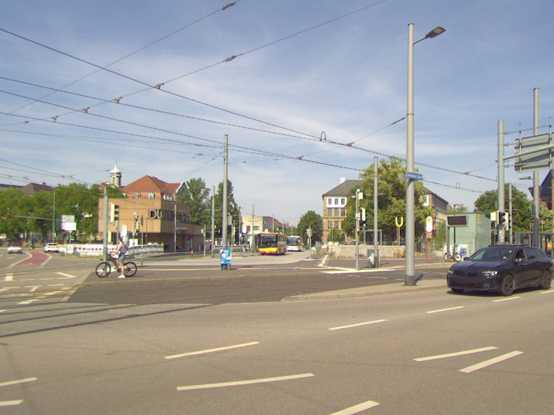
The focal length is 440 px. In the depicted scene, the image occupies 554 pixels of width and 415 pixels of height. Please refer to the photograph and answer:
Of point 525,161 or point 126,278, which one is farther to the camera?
point 525,161

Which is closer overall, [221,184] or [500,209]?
[500,209]

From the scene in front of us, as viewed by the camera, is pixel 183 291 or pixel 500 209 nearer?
pixel 183 291

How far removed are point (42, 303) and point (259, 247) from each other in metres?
47.7

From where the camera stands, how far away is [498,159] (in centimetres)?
1972

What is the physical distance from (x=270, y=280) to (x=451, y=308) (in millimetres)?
9351

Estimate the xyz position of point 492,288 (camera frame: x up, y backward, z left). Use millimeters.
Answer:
(-2459, -13382, -6804)

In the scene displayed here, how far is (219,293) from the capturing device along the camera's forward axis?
43.4 ft

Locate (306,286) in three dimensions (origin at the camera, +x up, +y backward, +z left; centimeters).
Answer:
(-266, -1537, -103)

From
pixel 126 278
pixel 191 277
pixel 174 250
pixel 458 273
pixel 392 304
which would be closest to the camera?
pixel 392 304

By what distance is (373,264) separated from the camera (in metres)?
29.3

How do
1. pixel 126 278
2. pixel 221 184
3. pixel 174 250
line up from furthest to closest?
pixel 174 250, pixel 221 184, pixel 126 278

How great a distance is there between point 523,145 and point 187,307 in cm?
1655

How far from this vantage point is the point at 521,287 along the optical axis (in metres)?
13.3

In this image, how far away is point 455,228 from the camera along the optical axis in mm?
39188

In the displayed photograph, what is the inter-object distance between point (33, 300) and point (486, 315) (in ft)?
35.7

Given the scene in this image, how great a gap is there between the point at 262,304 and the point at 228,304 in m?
0.95

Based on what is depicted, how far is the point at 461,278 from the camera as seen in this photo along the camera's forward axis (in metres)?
13.1

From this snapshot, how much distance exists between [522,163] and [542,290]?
28.2ft

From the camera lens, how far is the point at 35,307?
1043 cm

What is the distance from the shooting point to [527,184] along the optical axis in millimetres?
21906

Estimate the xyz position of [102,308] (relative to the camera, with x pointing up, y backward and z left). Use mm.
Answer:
(-2200, -10155, 3897)

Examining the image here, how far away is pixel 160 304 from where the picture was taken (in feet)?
35.9
